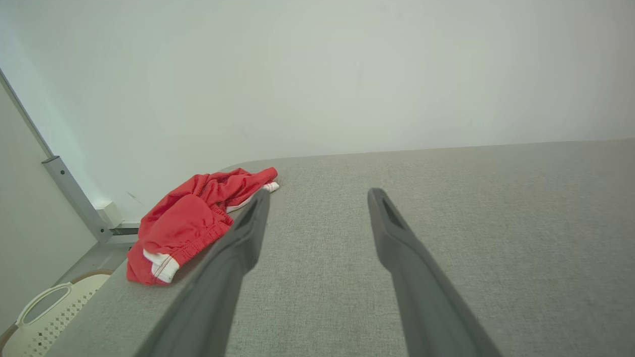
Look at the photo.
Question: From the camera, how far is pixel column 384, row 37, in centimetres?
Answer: 54.4 centimetres

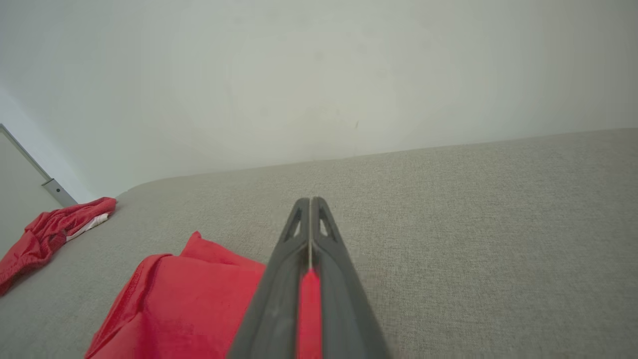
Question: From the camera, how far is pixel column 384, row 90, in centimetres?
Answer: 46.5 centimetres

